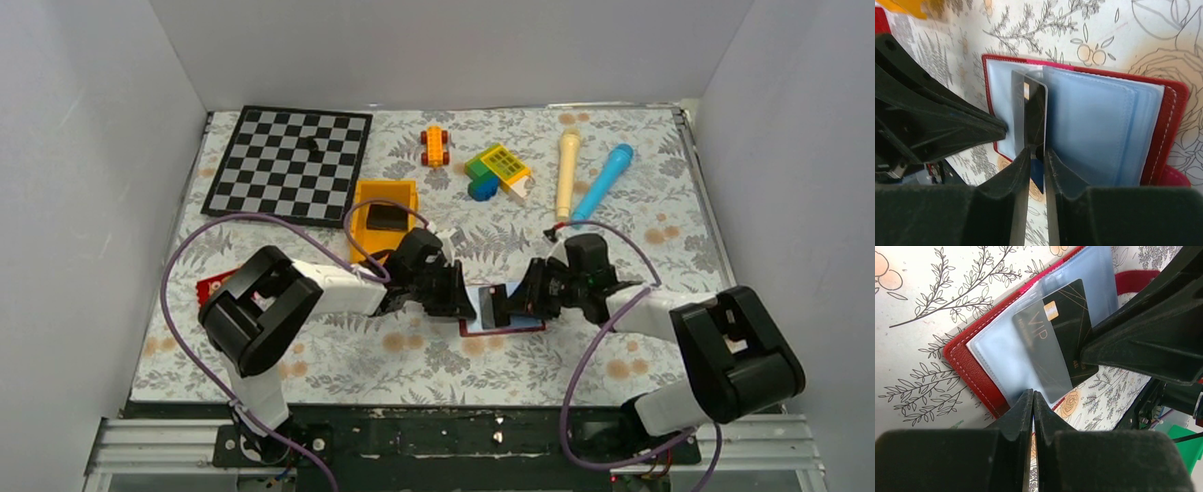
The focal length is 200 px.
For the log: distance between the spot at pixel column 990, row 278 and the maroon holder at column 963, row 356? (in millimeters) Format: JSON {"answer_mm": 47}
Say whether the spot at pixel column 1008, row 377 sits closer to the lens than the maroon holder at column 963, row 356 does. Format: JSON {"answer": false}
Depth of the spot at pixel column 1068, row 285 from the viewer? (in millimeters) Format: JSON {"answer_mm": 136}
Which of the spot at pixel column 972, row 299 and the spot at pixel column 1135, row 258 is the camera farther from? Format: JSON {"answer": "spot at pixel column 1135, row 258"}
